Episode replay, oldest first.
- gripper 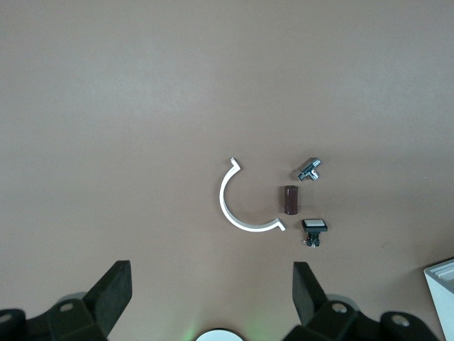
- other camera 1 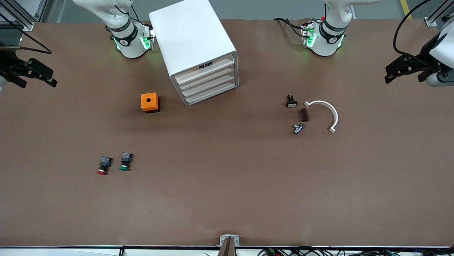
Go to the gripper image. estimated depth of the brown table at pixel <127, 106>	23.7 inches
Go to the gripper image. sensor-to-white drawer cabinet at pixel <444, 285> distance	22.9 inches
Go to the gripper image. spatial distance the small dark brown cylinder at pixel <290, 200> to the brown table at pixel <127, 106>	16.2 inches
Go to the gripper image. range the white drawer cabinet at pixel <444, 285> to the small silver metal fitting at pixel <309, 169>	14.8 inches
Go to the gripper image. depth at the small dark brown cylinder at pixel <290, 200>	24.0 inches
